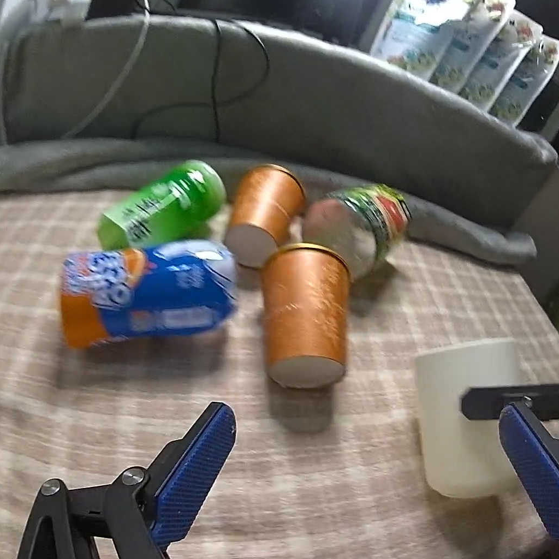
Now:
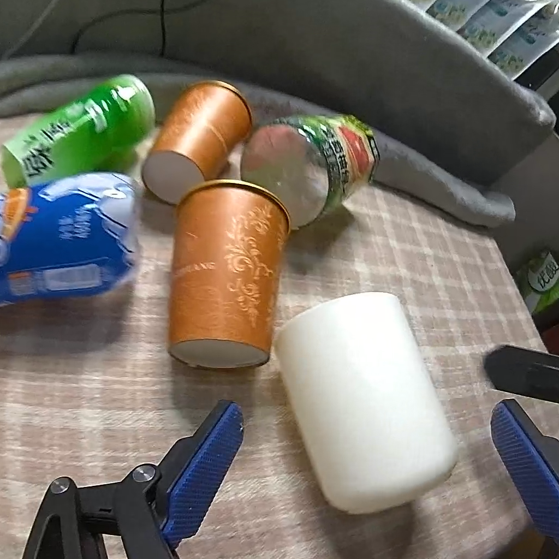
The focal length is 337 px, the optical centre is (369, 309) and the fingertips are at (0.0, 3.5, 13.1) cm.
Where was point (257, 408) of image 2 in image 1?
[336, 416]
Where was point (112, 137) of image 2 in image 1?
[194, 213]
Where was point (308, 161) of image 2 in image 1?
[357, 227]
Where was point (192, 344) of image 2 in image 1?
[290, 363]
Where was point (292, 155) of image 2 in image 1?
[343, 223]
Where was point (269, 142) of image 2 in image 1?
[323, 214]
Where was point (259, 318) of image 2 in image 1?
[340, 342]
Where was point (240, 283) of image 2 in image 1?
[323, 317]
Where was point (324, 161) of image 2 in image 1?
[370, 225]
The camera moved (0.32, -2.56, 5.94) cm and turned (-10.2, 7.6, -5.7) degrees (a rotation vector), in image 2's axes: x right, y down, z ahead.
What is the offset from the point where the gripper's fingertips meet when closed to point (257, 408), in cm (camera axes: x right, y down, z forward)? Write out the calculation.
Same point in image 1: (336, 416)
Lens distortion: small
Without the rotation = (336, 416) rotated by (10.2, -7.6, 5.7) degrees = (285, 349)
Parallax in y = 349 - 408 = -59 px
Pixels from centre = 349 - 309 = 40 px
Depth = (focal length × move down - pixels from centre × move ahead) / parallax = (337 × (-2.56) - 40 × 5.94) / (-59) = (-862.72 - 237.6) / (-59) = -1100.32 / (-59) = 18.6 cm
Right of the camera ≈ -6.6 cm
Down from the camera ≈ 5.9 cm
Offset = (right, down, depth) - fingertips = (-6.6, 5.9, 18.6) - (0.0, 3.5, 13.1) = (-6.6, 2.4, 5.5) cm
Between the fingers? no
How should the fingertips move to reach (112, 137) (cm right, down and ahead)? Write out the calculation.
Same point in image 1: (194, 213)
Lens distortion: too large to triangulate
Depth by eye ≈ 15.8 cm
Right of the camera ≈ -17.8 cm
Down from the camera ≈ -11.9 cm
Offset = (right, down, depth) - fingertips = (-17.8, -11.9, 15.8) - (0.0, 3.5, 13.1) = (-17.8, -15.4, 2.7) cm
Between the fingers? no
